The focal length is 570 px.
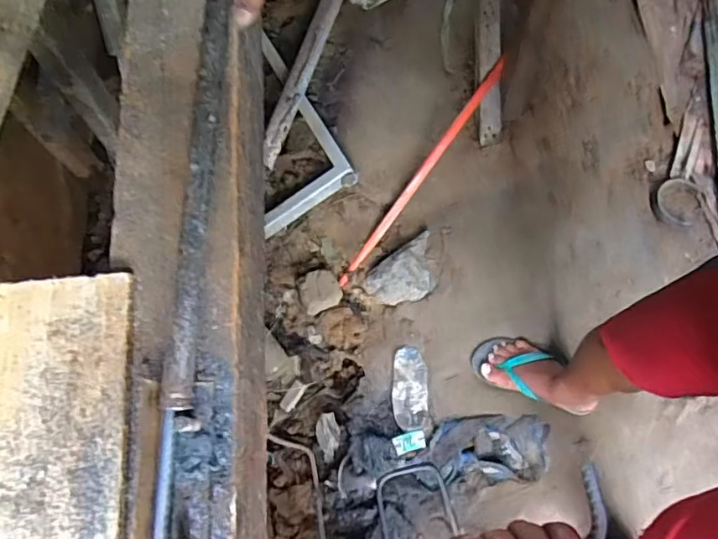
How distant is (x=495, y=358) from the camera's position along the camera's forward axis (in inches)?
48.16

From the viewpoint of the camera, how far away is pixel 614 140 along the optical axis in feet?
4.431

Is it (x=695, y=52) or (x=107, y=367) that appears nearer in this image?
(x=107, y=367)

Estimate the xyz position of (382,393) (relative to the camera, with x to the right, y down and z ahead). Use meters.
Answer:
(0.051, 0.267, 1.237)

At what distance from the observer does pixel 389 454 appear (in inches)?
47.24

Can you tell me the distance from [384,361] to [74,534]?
0.879 metres

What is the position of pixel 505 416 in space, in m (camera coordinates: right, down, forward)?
(0.311, 0.312, 1.192)

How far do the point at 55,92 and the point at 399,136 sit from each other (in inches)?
29.82

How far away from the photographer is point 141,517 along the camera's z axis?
39.5 cm

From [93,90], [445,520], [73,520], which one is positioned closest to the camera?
[73,520]

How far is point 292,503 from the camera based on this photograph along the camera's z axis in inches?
48.94

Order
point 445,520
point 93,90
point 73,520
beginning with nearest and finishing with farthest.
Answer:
point 73,520
point 445,520
point 93,90

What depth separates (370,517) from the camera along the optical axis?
117.0 cm

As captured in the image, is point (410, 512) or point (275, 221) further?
point (275, 221)

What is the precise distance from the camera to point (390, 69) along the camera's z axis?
1.490 metres

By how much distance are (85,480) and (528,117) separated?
3.993 feet

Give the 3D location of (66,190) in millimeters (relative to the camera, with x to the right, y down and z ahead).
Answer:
(-671, -183, 1381)

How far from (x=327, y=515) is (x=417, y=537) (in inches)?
8.22

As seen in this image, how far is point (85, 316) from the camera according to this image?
0.459 meters

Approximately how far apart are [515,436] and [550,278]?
0.362 m

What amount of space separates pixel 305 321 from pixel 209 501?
3.069 feet

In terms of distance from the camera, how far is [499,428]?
46.63 inches
